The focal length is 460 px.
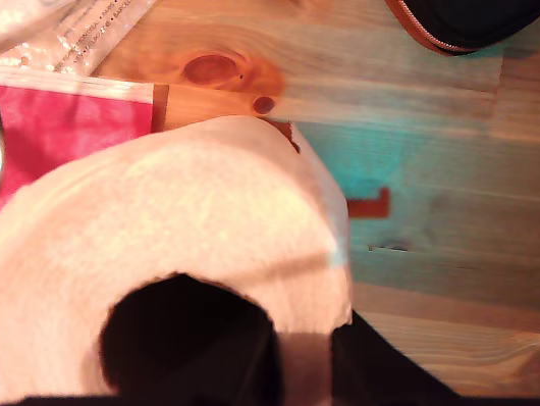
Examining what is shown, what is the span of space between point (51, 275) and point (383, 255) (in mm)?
252

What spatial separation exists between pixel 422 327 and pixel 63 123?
283 mm

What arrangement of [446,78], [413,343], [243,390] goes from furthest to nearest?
[413,343] → [446,78] → [243,390]

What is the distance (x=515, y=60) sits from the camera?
0.957 feet

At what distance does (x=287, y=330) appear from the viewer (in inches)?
3.96

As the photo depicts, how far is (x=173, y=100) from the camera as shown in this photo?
312 mm

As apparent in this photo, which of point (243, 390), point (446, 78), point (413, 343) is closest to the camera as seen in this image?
point (243, 390)

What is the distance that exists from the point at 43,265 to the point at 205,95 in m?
0.229

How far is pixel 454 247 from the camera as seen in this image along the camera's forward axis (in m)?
0.312

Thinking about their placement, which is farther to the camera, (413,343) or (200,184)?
(413,343)

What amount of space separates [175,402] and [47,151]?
30.2 cm

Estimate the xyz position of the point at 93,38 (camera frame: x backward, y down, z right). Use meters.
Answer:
(-0.309, -0.107, -0.115)

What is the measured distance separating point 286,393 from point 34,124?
286 millimetres

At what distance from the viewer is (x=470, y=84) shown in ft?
0.971

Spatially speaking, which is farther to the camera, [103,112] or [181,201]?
[103,112]

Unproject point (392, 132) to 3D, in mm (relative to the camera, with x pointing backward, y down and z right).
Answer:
(-304, -47, 82)

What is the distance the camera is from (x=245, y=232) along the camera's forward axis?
96 millimetres

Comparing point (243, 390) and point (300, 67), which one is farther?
point (300, 67)

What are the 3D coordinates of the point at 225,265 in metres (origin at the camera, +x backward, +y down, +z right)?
(-0.097, 0.013, -0.009)

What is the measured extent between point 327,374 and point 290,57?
0.240 m

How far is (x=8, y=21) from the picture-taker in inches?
12.25

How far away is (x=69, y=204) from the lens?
9.5 cm

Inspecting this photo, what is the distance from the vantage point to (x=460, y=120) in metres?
0.300
